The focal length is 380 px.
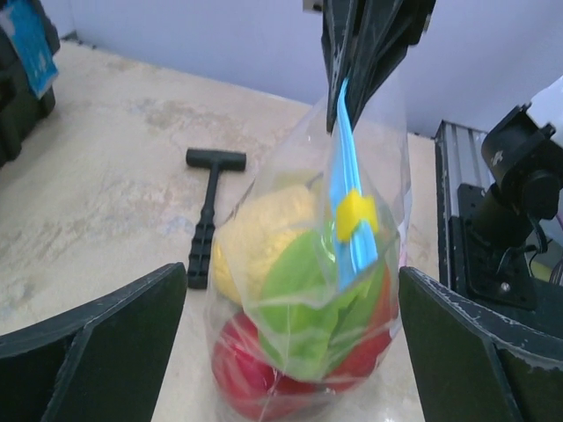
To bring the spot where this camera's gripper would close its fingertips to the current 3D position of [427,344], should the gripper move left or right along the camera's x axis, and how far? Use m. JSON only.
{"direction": "right", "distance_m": 0.040}

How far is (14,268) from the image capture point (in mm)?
345

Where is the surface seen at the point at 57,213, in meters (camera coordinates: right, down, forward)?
(-0.226, 0.002, 0.399)

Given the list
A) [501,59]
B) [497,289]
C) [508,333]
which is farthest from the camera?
[501,59]

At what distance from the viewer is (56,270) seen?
1.143 feet

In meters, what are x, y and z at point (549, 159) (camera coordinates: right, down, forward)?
(0.244, -0.047, 0.325)

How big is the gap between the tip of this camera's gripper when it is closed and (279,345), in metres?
0.066

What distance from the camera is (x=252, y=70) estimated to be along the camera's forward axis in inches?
28.01

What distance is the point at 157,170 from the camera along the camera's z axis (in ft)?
1.540

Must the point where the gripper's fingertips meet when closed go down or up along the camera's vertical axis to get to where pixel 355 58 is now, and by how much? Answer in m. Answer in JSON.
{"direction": "up", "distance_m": 0.101}

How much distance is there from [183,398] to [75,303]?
125mm

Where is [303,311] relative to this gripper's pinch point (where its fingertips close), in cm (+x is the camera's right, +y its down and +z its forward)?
(0.7, 2.5, 4.1)

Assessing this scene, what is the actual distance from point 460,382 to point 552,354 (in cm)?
2.6

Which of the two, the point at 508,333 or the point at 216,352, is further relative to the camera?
the point at 216,352

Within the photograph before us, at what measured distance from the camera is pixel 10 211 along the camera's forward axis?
0.393m

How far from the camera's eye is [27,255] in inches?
14.05

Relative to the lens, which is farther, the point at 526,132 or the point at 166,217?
the point at 166,217

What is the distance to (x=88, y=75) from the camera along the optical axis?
633 mm

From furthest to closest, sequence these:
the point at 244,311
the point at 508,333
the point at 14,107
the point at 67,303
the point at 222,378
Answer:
the point at 14,107 > the point at 67,303 > the point at 222,378 > the point at 244,311 > the point at 508,333

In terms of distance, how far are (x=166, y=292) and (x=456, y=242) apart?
0.377 metres

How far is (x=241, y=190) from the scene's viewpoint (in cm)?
46.2

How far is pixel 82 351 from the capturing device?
0.084m

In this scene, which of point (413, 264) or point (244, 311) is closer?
point (244, 311)

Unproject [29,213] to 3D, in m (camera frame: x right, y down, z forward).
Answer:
(-0.250, 0.002, 0.395)

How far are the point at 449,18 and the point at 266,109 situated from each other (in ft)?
1.039

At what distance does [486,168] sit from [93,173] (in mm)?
546

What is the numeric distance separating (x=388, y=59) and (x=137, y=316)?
0.609ft
